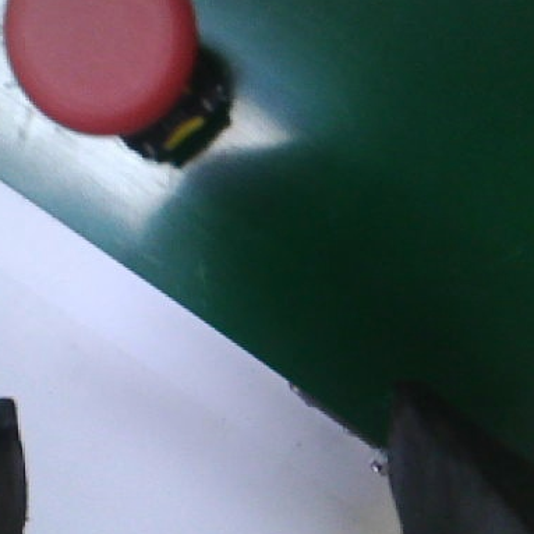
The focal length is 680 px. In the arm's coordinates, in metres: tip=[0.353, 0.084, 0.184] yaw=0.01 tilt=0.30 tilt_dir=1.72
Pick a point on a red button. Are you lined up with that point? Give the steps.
Red button: pixel (99, 14)
Going straight down, the gripper lands at: (226, 340)
Gap right in the picture ≈ -0.017 m
Gap up in the picture ≈ 0.072 m
Picture right, in the arm's axes = (cos(yaw), sin(yaw)) = (cos(0.01), sin(0.01)) = (1.000, 0.010)
Picture up, in the arm's axes = (-sin(yaw), cos(yaw)) = (-0.010, 1.000)
Move = gap right × picture right + gap up × picture up = -0.017 × (1.000, 0.010) + 0.072 × (-0.010, 1.000) = (-0.018, 0.072) m
Target = tip + move = (0.353, 0.084) + (-0.018, 0.072) = (0.335, 0.156) m
Distance to move = √((-0.018)² + 0.072²) = 0.074 m
Lined up (within 0.02 m)? 0.074 ≥ 0.02, so no
